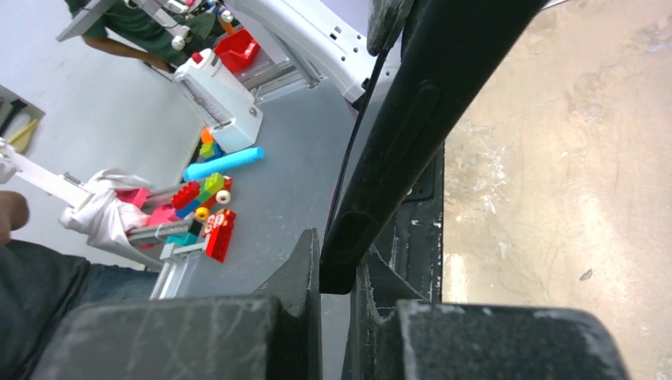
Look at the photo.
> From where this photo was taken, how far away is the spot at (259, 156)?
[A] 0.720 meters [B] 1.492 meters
[A] 0.720 meters
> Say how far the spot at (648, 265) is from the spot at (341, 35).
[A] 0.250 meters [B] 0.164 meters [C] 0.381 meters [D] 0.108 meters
[C] 0.381 meters
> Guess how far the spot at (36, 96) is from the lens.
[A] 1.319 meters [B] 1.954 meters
[B] 1.954 meters
